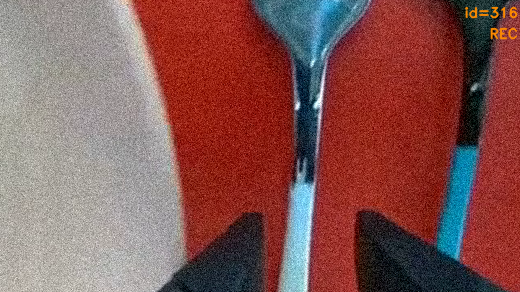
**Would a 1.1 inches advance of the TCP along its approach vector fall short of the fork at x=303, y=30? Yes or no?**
no

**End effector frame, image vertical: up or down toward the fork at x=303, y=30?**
Seen from the hand camera, aiming at the fork at x=303, y=30 calls for a shift up.

